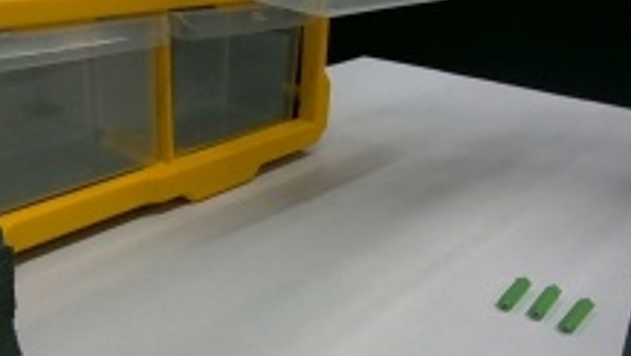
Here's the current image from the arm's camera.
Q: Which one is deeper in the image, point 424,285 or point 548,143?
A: point 548,143
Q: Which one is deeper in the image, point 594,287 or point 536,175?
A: point 536,175
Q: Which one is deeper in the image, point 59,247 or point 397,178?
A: point 397,178
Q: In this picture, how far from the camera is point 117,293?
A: 27.1 centimetres
